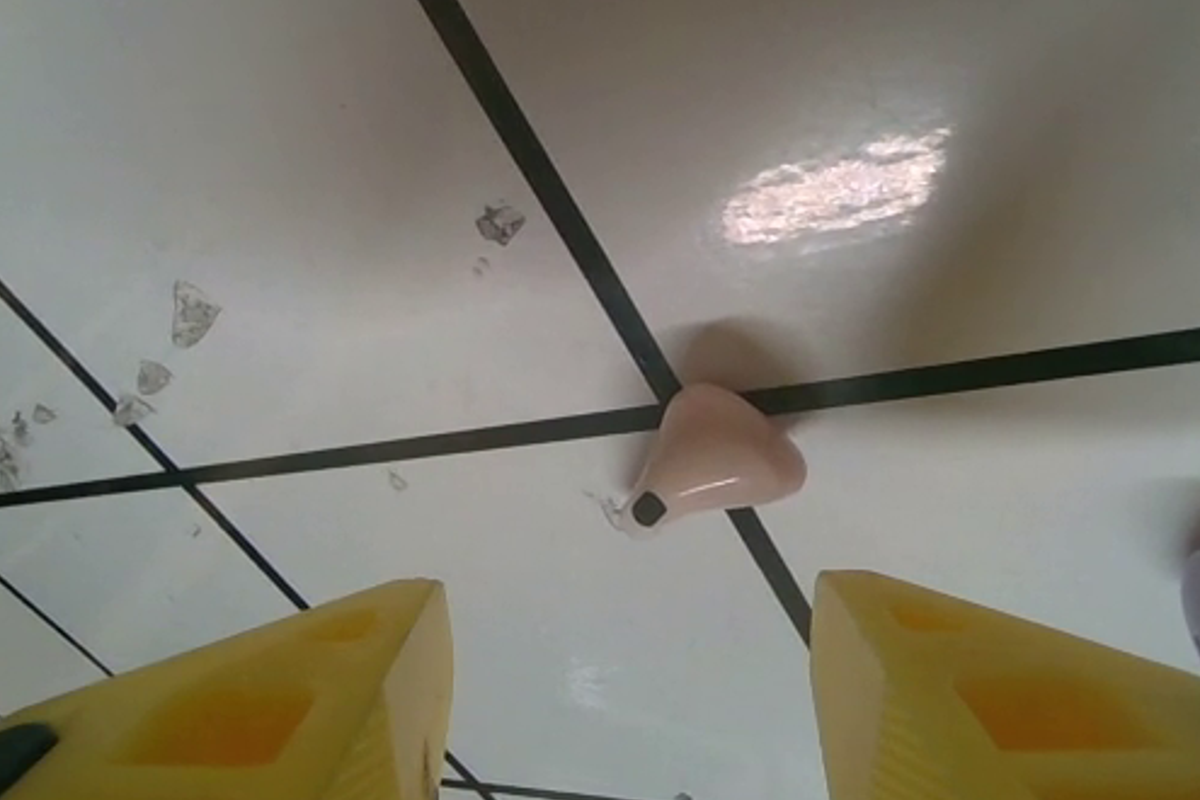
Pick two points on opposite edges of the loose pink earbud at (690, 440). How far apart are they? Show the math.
Real size ≈ 1.3 cm
Opposite edges: (679, 392), (707, 510)
Apparent size = √((707 − 679)² + (510 − 392)²) = 121 px
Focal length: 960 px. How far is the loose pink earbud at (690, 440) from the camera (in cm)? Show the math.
Distance = focal length × real size / apparent size = 960 × 1.3 / 121 = 10.3 cm
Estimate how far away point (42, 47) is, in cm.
11.1
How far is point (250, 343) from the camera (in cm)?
13.4
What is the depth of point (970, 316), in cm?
9.2
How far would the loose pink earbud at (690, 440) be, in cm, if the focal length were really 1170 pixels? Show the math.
Distance = focal length × real size / apparent size = 1170 × 1.3 / 121 = 12.6 cm
